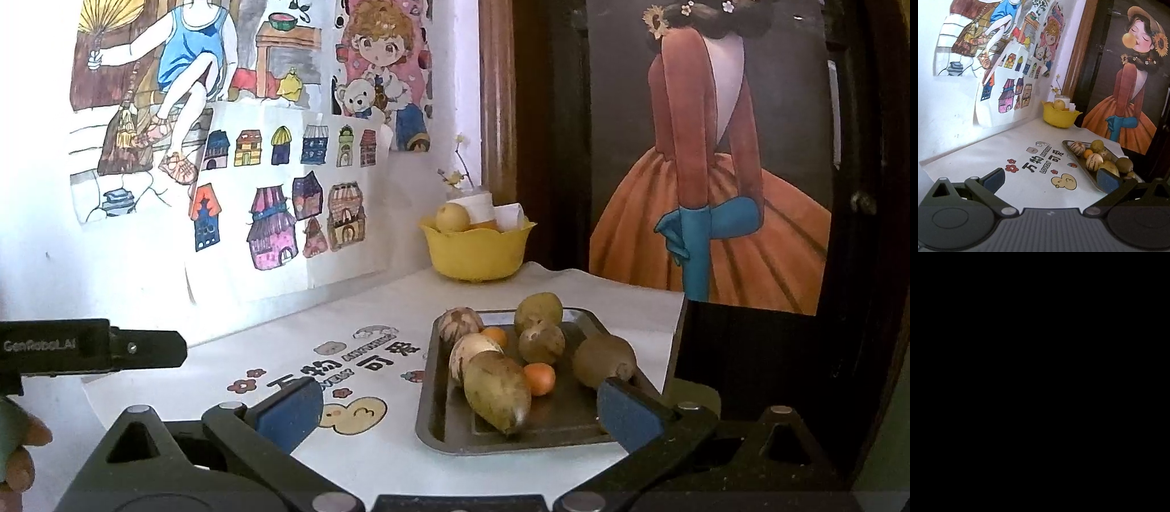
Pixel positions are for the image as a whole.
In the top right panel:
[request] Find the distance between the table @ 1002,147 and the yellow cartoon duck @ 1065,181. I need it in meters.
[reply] 0.195
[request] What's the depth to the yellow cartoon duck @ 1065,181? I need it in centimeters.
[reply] 31.4
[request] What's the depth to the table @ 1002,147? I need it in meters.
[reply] 0.391
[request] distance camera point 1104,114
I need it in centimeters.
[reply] 99.5
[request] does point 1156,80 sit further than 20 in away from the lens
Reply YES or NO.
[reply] YES
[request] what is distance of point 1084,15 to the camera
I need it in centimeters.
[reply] 69.0
